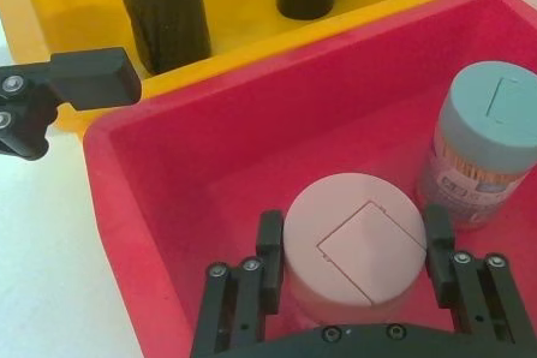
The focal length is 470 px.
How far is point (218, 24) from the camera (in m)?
0.335
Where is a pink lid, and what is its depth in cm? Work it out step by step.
Pixel: (354, 238)
Edge pixels: (285, 248), (424, 248)
Apparent span = 424 - 285 = 139 px
Physical span ≈ 4.7 cm
Distance = focal length · physical span / apparent span = 470 · 4.7 / 139 = 15.9 cm
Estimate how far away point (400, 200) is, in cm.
16.6
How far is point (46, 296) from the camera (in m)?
0.215
